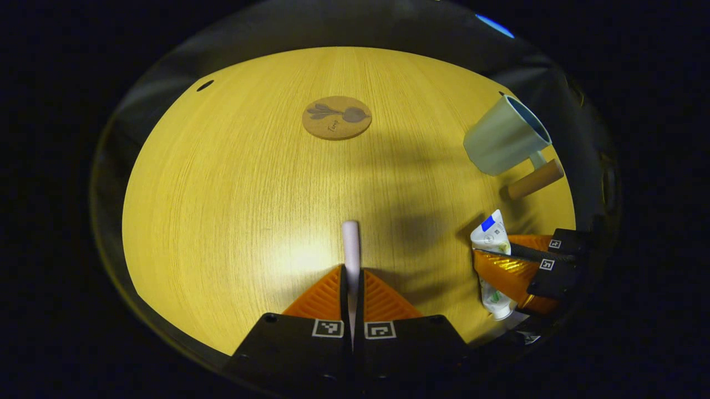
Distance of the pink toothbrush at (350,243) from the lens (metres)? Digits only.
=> 0.151
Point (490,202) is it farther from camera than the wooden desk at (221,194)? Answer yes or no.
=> Yes
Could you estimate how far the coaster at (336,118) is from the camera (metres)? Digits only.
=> 0.196
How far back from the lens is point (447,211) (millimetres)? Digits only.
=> 179
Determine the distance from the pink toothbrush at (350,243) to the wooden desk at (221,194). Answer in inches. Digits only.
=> 6.0
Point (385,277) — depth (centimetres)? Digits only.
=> 15.4
